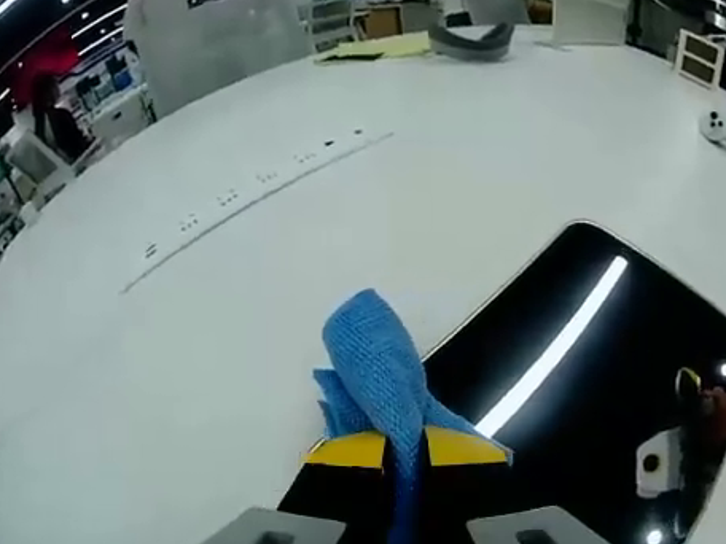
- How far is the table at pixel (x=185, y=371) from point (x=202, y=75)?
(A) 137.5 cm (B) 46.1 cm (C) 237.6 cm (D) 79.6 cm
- D
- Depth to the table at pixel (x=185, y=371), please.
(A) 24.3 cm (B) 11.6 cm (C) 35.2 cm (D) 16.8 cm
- D
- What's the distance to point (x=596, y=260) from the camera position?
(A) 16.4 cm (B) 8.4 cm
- A
